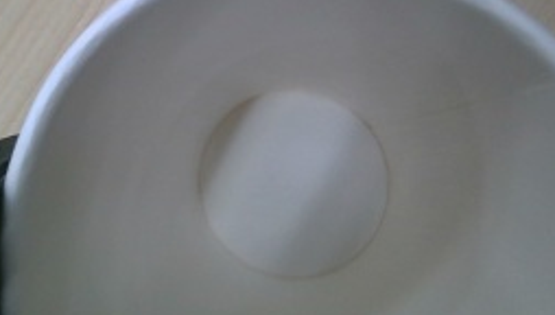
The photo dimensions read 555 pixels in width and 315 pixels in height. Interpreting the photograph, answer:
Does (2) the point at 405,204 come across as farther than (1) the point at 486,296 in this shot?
Yes

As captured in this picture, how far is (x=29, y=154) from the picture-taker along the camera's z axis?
62 millimetres

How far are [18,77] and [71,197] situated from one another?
106mm

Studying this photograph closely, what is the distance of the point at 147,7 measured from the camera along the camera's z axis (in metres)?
0.061

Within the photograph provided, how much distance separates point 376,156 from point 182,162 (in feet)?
0.161

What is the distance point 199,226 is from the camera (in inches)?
4.89

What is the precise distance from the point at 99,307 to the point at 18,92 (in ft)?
0.359

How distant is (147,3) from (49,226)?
0.121 feet

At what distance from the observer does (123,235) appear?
0.289 ft

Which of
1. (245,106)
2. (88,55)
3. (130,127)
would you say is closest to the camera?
(88,55)

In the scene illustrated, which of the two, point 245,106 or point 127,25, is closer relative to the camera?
point 127,25

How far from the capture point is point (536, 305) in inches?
2.75

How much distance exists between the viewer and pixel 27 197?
0.064 m

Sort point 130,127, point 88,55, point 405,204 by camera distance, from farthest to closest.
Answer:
point 405,204
point 130,127
point 88,55

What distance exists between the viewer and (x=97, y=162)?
0.077 meters

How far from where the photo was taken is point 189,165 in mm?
117

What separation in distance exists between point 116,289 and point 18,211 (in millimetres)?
27

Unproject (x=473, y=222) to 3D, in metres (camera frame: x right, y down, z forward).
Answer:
(0.031, 0.010, 0.083)

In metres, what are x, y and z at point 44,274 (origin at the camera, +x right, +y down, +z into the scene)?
(-0.035, 0.018, 0.069)

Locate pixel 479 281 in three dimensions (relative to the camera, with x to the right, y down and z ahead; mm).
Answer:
(31, 19, 80)

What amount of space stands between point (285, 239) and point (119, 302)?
60 mm

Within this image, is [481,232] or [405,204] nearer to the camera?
[481,232]

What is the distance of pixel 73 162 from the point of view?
7.1 cm
